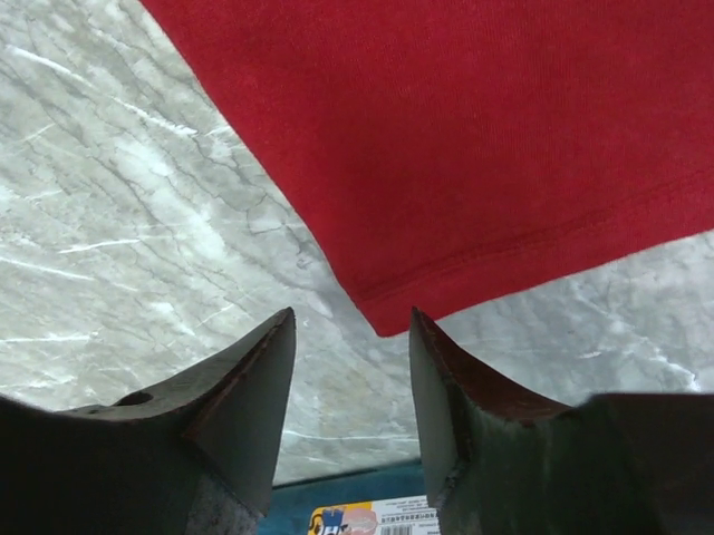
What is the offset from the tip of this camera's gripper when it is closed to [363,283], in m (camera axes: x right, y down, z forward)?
(0.004, -0.012, 0.011)

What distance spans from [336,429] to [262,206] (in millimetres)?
152

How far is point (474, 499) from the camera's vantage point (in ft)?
0.214

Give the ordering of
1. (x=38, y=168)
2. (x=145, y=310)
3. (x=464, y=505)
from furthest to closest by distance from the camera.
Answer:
1. (x=145, y=310)
2. (x=38, y=168)
3. (x=464, y=505)

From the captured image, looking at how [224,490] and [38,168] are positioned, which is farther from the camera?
[38,168]

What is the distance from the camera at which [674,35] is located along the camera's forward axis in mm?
104

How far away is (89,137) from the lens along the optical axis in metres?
0.125

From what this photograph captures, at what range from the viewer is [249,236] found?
150mm

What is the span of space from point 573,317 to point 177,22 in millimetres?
168

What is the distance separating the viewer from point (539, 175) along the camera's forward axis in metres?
0.130

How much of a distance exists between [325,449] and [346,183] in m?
0.190

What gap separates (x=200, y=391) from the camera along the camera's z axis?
0.079 m

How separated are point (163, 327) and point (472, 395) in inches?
5.90

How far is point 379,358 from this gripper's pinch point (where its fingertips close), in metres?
0.055

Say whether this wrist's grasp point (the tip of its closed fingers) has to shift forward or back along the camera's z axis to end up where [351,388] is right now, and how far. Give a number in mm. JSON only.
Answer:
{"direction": "forward", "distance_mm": 66}

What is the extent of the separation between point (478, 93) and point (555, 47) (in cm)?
2.0

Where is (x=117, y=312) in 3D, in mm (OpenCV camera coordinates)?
(-102, 19, 179)

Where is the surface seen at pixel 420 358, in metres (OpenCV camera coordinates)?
(0.014, 0.024, 0.113)

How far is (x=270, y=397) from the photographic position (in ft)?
0.361

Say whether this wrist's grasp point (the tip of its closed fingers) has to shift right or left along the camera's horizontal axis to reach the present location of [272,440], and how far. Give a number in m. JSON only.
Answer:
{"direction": "left", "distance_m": 0.019}

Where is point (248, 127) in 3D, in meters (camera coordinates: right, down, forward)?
(-0.032, -0.038, 0.121)

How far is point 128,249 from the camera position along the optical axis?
0.507 feet

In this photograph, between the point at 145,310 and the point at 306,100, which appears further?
the point at 145,310

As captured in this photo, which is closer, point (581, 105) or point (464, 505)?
point (464, 505)

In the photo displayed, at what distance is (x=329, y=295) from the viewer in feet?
0.557

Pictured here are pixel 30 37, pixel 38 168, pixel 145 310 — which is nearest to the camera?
pixel 30 37
